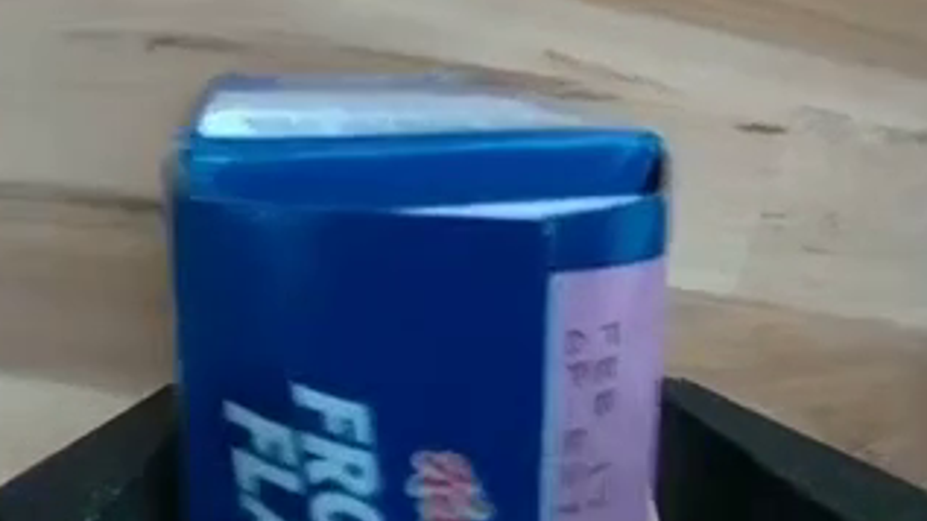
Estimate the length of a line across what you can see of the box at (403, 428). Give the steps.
True size ~ 4.3 cm
Edges: (185, 428), (653, 428)
Apparent size = 653 - 185 = 468 px
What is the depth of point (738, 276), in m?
0.21
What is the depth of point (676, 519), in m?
0.10
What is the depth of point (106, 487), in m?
0.08
